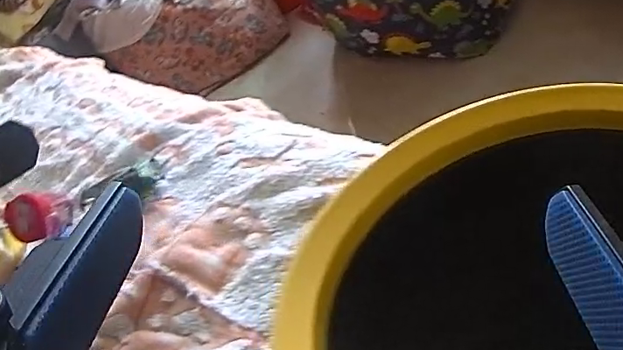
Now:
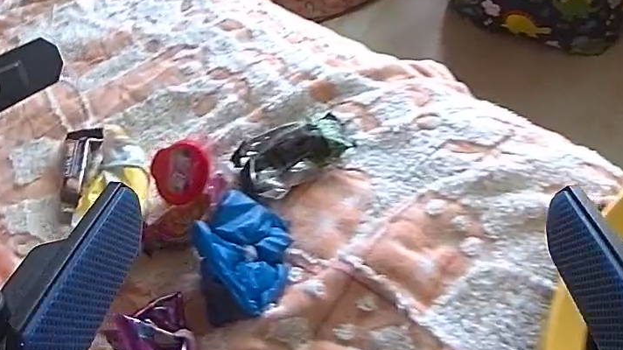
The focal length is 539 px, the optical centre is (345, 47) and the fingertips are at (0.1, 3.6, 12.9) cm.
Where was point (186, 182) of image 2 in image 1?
[29, 224]
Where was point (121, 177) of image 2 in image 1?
[1, 236]
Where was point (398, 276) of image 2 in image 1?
[188, 271]
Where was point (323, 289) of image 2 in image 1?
[134, 289]
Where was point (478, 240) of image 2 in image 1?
[258, 234]
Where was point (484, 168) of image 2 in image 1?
[262, 176]
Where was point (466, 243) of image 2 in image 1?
[248, 238]
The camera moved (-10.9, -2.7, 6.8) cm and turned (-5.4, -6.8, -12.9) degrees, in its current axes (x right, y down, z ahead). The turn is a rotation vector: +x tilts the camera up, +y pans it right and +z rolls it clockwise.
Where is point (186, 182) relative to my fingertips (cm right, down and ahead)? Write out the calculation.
In image 1: (29, 224)
Lens distortion: too large to triangulate
Depth ≈ 26.1 cm
Right of the camera ≈ -8.1 cm
Down from the camera ≈ 6.9 cm
Offset = (right, down, depth) - fingertips = (-8.1, 6.9, 26.1) - (0.1, 3.6, 12.9) = (-8.2, 3.3, 13.2) cm
Would the fingertips close on that exact spot? no
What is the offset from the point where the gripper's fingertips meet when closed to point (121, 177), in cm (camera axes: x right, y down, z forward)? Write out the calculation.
In image 1: (1, 236)
Lens distortion: too large to triangulate
Depth ≈ 31.8 cm
Right of the camera ≈ -14.4 cm
Down from the camera ≈ 8.4 cm
Offset = (right, down, depth) - fingertips = (-14.4, 8.4, 31.8) - (0.1, 3.6, 12.9) = (-14.5, 4.8, 18.9) cm
Would the fingertips close on that exact spot? no
